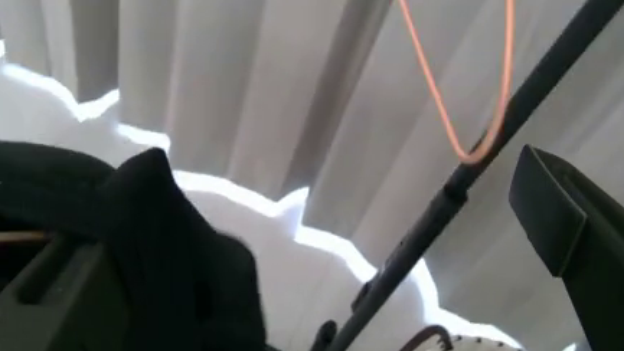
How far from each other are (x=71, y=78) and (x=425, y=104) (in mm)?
931

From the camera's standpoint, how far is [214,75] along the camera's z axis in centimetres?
106.1

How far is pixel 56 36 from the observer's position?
114.2 cm

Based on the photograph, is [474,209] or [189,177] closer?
[474,209]

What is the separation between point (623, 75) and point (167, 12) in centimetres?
87.4

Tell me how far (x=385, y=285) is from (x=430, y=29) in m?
0.445

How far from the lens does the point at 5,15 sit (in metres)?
1.162

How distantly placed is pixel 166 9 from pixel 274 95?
301mm

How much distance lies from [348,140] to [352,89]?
11.8cm

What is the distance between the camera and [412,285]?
118.7cm

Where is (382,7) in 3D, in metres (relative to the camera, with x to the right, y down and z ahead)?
(0.122, -0.293, 0.810)

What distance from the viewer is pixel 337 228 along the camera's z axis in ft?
3.894

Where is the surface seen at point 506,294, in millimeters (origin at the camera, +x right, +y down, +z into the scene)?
(450, 275, 1085)

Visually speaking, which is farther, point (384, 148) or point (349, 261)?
point (349, 261)

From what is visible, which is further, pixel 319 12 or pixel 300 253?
pixel 300 253

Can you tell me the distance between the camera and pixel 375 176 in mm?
1032

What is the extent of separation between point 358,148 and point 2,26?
38.80 inches

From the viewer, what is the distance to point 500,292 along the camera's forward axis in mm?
1087

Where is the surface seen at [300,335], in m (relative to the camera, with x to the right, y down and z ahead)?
(-0.027, 0.367, 1.067)

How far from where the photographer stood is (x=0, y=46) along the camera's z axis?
124.6 cm

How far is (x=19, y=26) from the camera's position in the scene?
1.174 m
